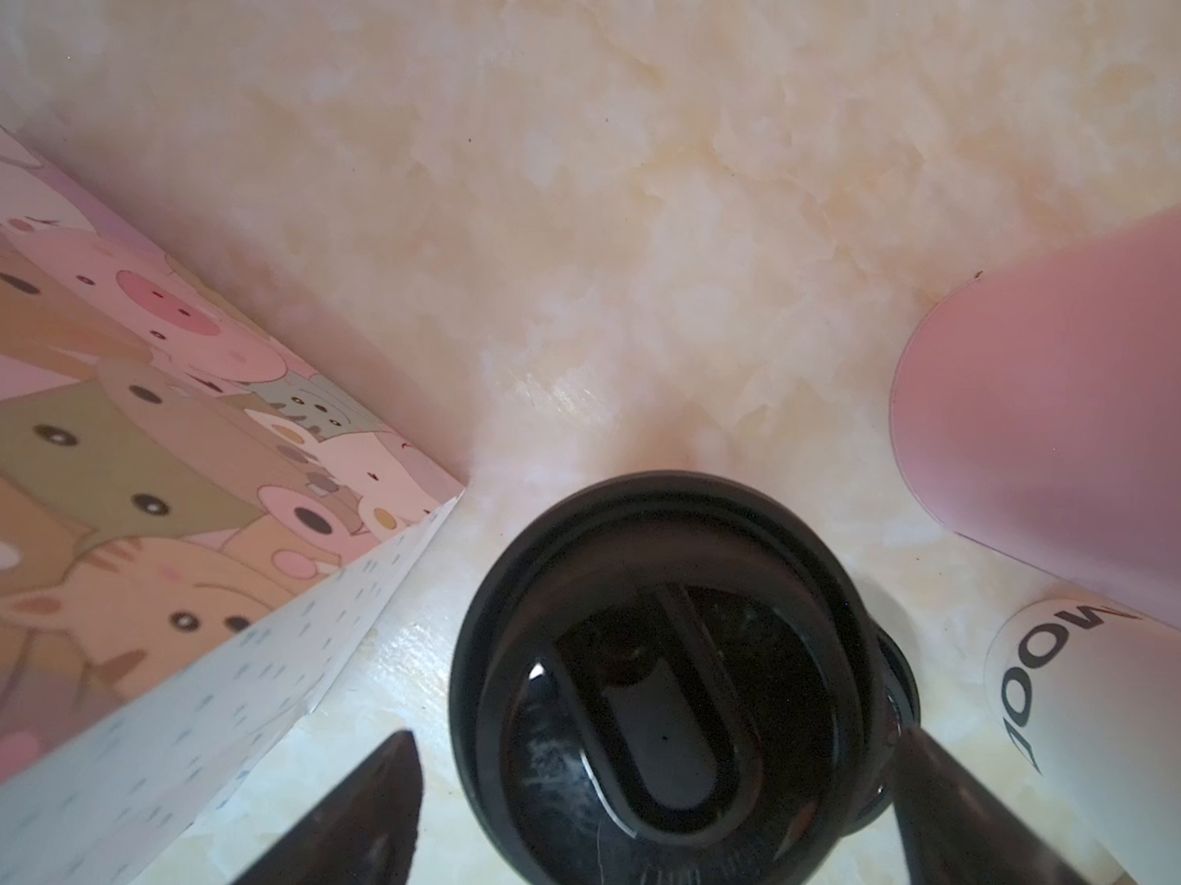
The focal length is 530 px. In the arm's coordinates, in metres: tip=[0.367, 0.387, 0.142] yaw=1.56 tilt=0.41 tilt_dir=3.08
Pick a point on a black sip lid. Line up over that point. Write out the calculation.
Black sip lid: at (675, 712)
Going straight down, the gripper lands at: (648, 756)
Gap right in the image ≈ 0.005 m
Gap up in the image ≈ 0.008 m
Image right, in the arm's axes = (cos(yaw), sin(yaw)) = (cos(1.56), sin(1.56)) = (0.011, 1.000)
Image up, in the arm's axes = (-sin(yaw), cos(yaw)) = (-1.000, 0.011)
Move = gap right × image right + gap up × image up = 0.005 × (0.011, 1.000) + 0.008 × (-1.000, 0.011) = (-0.008, 0.005) m
Target = tip + move = (0.367, 0.387) + (-0.008, 0.005) = (0.359, 0.392) m
Distance to move = √((-0.008)² + 0.005²) = 0.009 m
Lined up already (within 0.02 m)? 0.009 < 0.02, so yes
